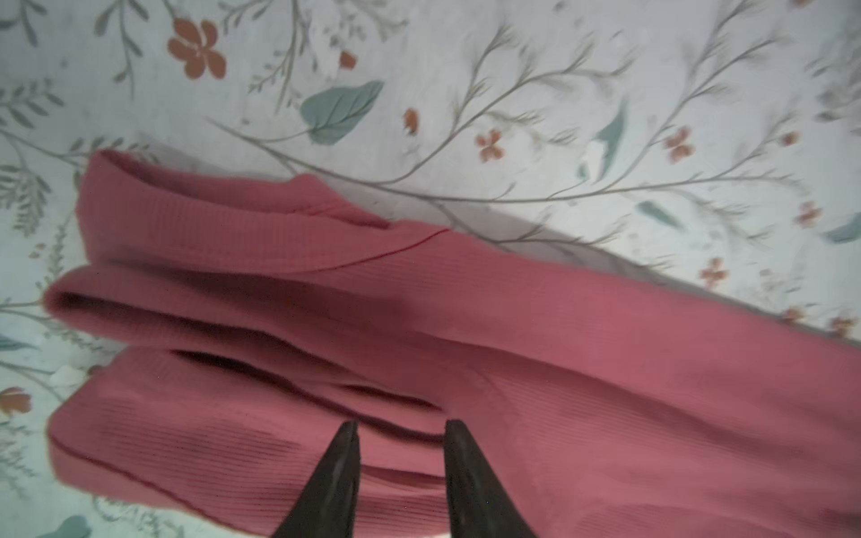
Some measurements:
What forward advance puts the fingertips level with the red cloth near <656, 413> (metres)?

~0.035 metres

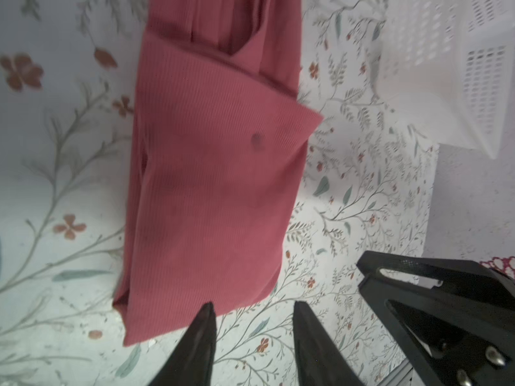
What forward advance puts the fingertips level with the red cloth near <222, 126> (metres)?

~0.089 metres

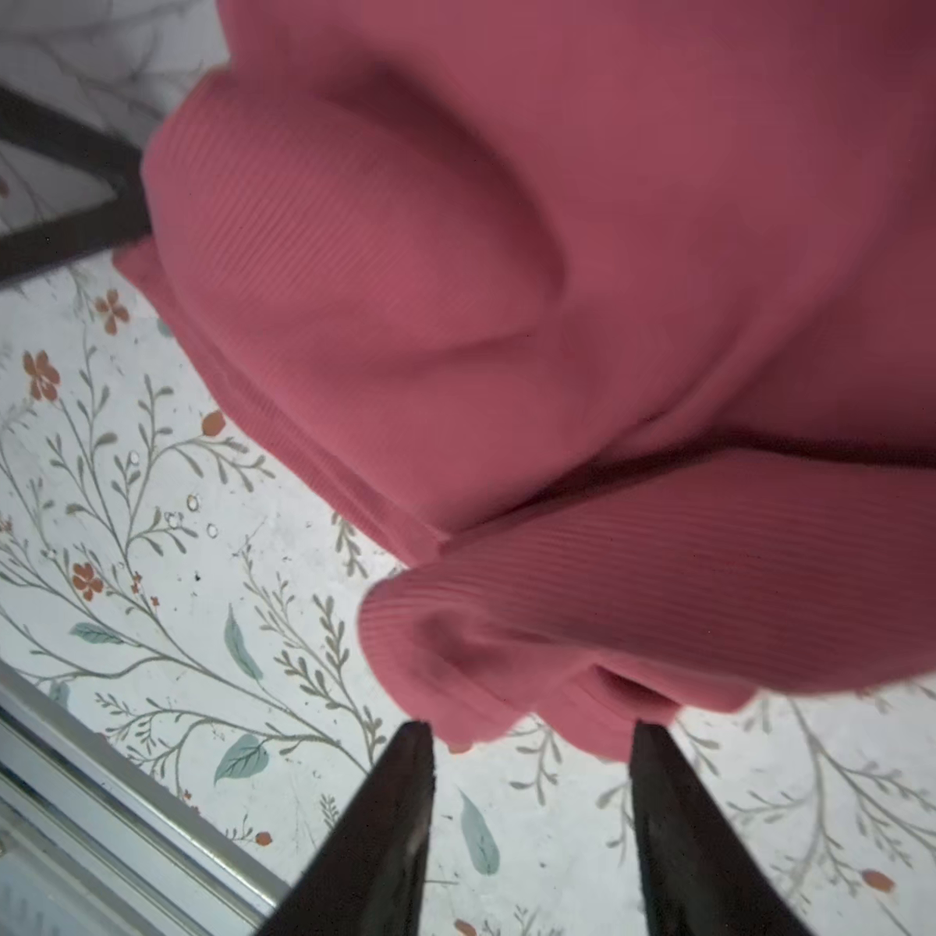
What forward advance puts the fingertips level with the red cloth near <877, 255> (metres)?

~0.048 metres

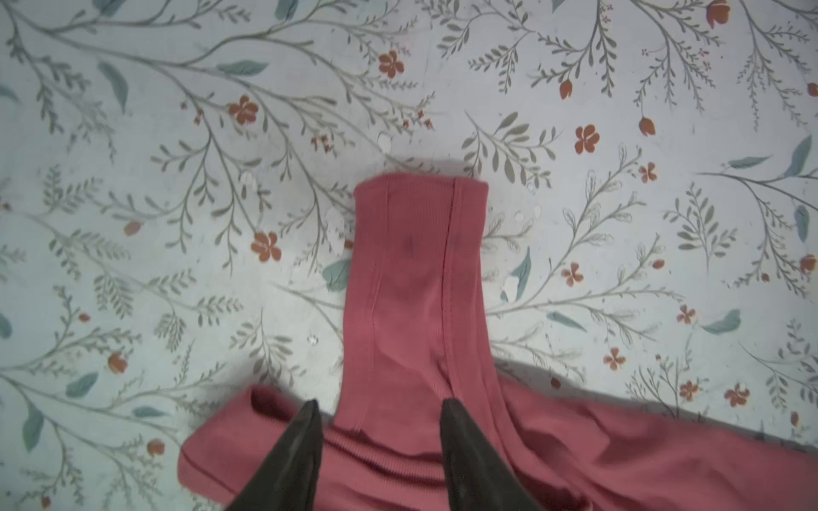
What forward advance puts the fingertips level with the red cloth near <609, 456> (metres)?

~0.046 metres

